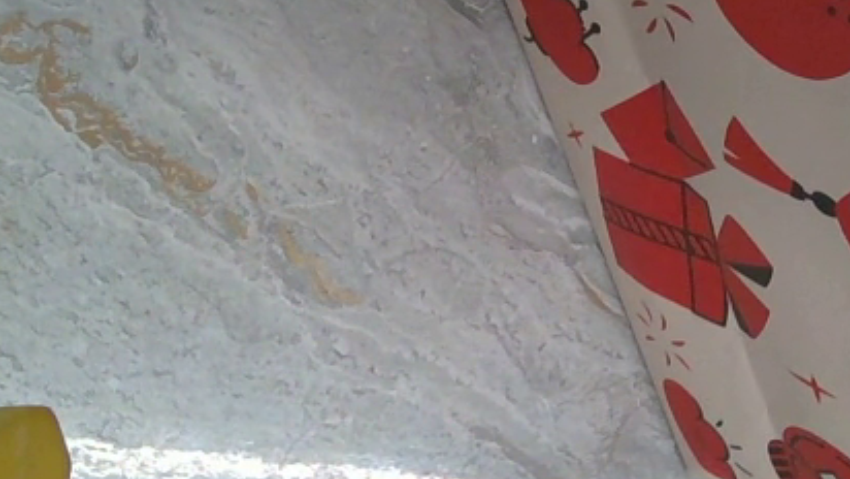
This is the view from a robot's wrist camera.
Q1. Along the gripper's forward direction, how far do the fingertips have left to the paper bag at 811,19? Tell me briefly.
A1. Something like 3.2 in.

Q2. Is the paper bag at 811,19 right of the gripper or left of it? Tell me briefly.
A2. Easy: right.

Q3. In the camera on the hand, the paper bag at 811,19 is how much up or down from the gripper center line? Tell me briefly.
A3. I'd say 1.0 in up.

